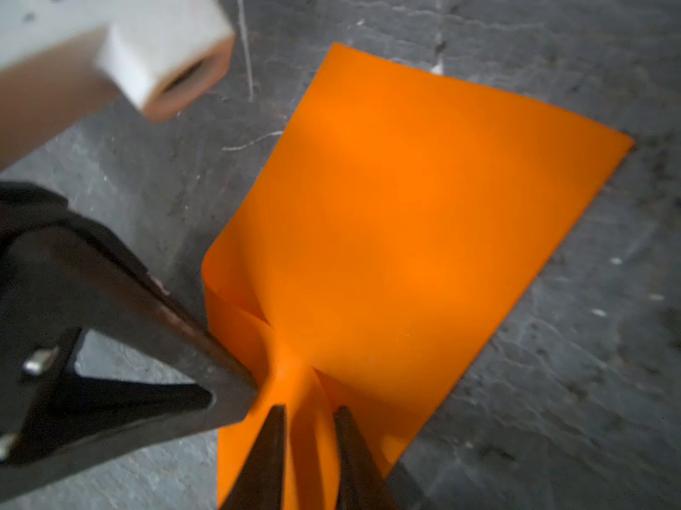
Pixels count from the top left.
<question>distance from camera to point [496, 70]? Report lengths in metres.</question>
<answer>About 0.096 m</answer>
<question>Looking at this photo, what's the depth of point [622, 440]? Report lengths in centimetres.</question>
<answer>About 7.8 cm</answer>
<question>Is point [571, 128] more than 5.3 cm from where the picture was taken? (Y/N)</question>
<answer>Y</answer>
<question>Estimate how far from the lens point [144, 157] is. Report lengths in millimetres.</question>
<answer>About 143 mm</answer>
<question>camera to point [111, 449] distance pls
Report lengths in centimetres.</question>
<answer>About 7.7 cm</answer>
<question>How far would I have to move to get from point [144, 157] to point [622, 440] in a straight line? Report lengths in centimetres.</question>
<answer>About 20.7 cm</answer>
